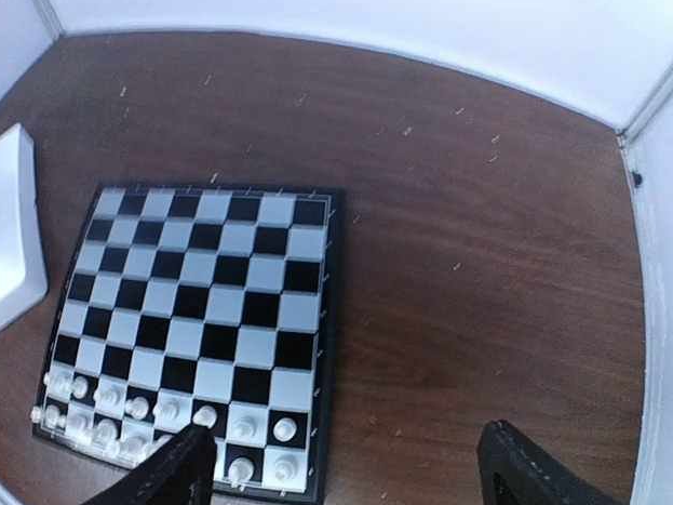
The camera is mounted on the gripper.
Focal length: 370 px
i need the depth for the board @ (223, 288)
Answer in inches. No need to be exact. Spell it out.
Twelve inches
checking depth order, the point at (619, 203) or the point at (57, 76) nearer the camera?
The point at (619, 203)
So how far is the point at (516, 178) from the board @ (223, 288) in inches? No need to be exact. Spell it out.
Thirteen inches
The point at (200, 429) vs the point at (233, 119), which is nearer the lens?
The point at (200, 429)
Estimate the camera's range to the point at (516, 178). Answer in inches. No need to be exact. Spell it out.
Fifteen inches
